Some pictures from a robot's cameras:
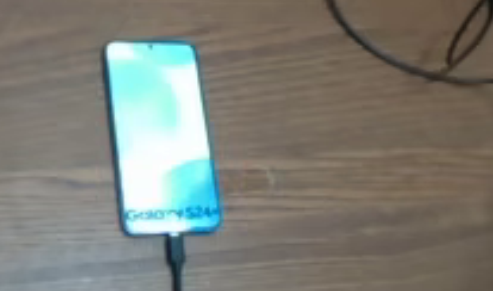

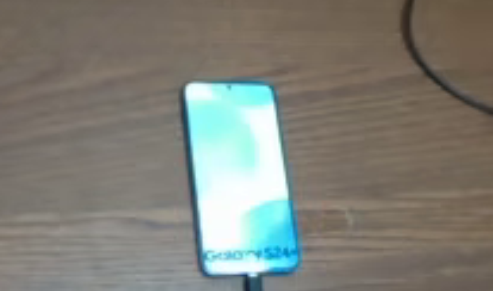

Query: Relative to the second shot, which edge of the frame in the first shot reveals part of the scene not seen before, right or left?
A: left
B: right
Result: B
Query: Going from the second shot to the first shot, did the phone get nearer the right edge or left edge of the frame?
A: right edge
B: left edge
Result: B
